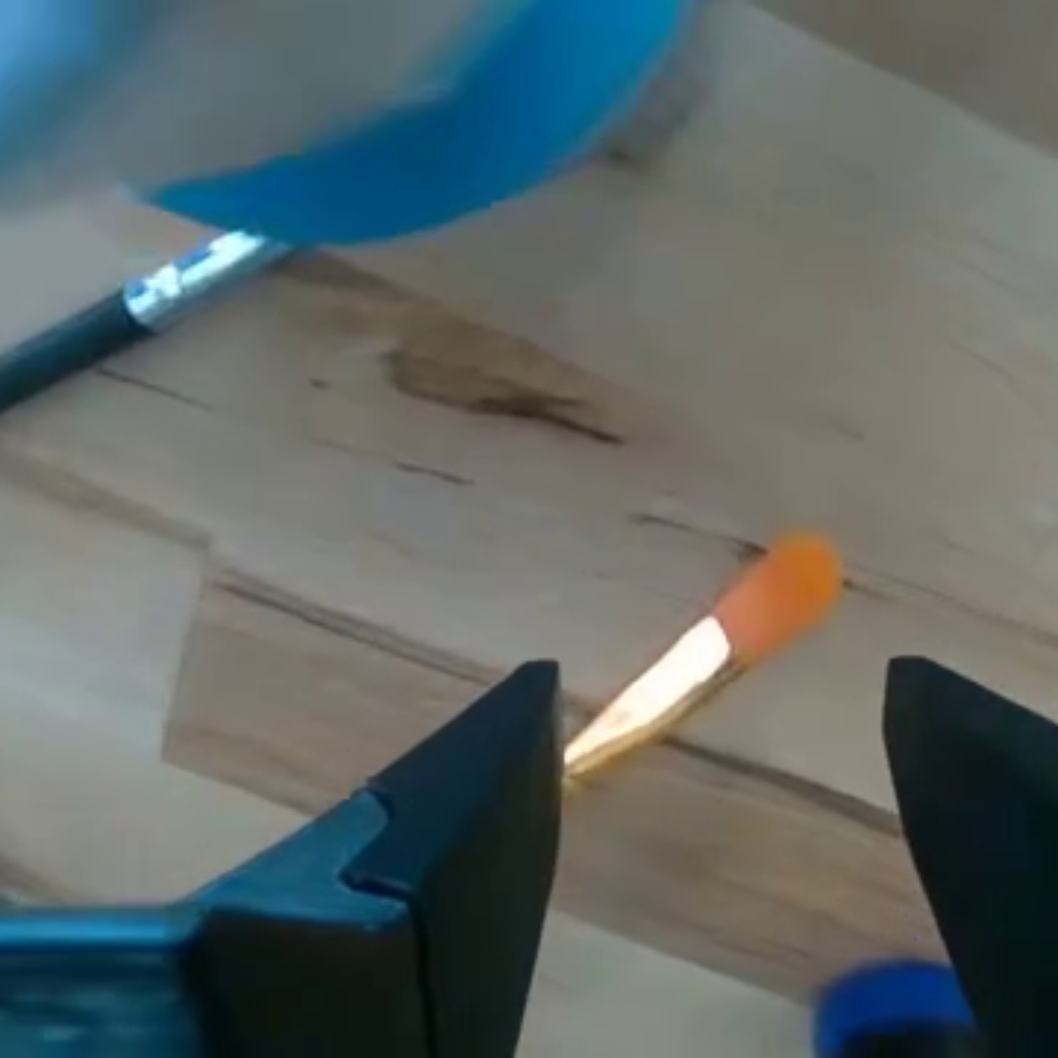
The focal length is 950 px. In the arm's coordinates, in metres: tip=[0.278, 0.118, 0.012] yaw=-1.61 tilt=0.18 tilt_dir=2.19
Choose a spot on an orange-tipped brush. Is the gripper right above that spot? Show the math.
Orange-tipped brush: at (780, 601)
Where the gripper would land: (752, 593)
Offset right in the picture ≈ 0.004 m
Offset up in the picture ≈ -0.001 m
Picture right, in the arm's axes = (cos(yaw), sin(yaw)) = (cos(-1.61), sin(-1.61)) = (-0.039, -0.999)
Picture up, in the arm's axes = (-sin(yaw), cos(yaw)) = (0.999, -0.039)
Move = offset right · picture right + offset up · picture up = 0.004 · (-0.039, -0.999) + (-0.001) · (0.999, -0.039) = (-0.001, -0.004) m
Goal = tip + move = (0.278, 0.118) + (-0.001, -0.004) = (0.277, 0.114) m
Length of the move = √((-0.001)² + (-0.004)²) = 0.004 m
Lined up (within 0.02 m)? 0.004 < 0.02, so yes
